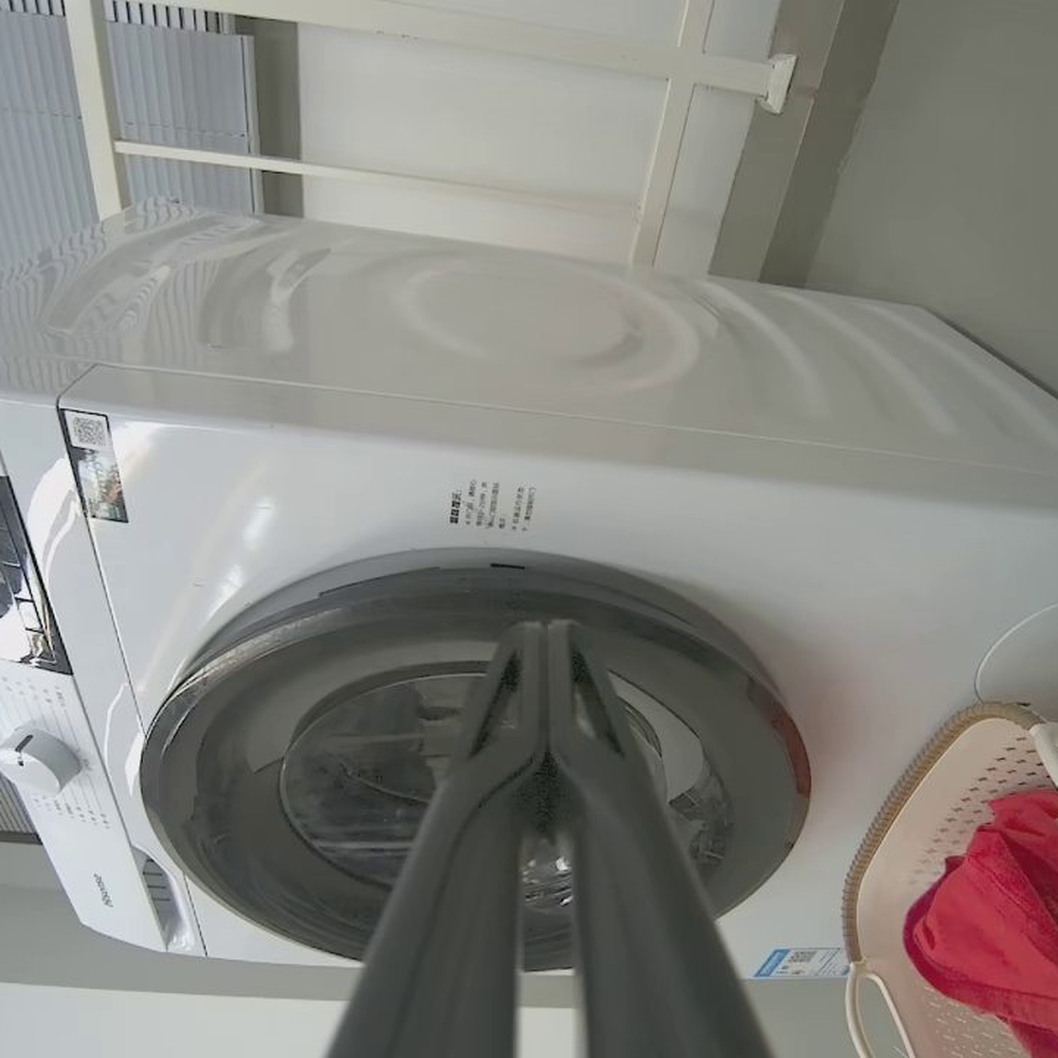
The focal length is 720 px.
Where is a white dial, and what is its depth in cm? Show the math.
Position in the image: (37, 761)
Endpoints: (7, 737), (62, 785)
Size in pixels = √((62 − 7)² + (785 − 737)²) = 73 px
Actual size ≈ 5.3 cm
Depth = focal length × actual size ÷ size in pixels = 720 × 5.3 ÷ 73 = 52.3 cm
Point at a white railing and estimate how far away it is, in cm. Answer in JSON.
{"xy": [678, 60], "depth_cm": 100.5}
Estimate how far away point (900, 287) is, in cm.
83.7
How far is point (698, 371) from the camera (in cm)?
51.6
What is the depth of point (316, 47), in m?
1.041
